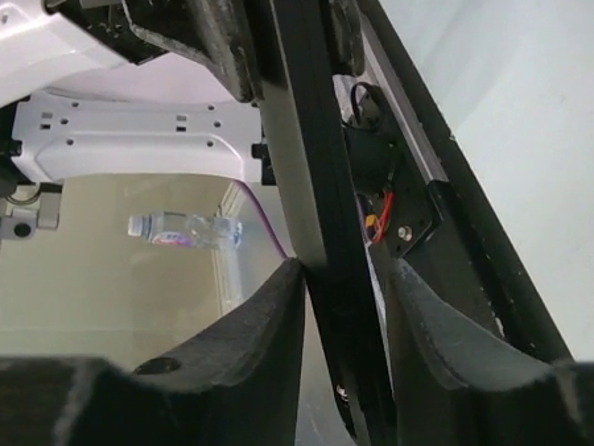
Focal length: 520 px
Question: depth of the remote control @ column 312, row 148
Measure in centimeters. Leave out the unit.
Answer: 10

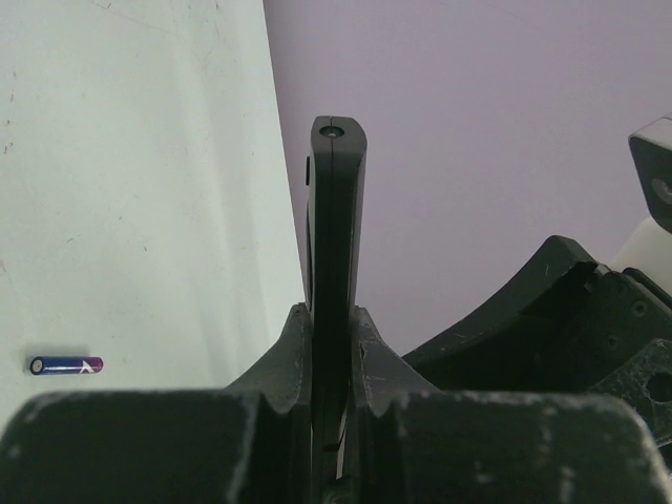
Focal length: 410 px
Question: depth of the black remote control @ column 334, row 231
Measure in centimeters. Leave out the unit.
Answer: 9

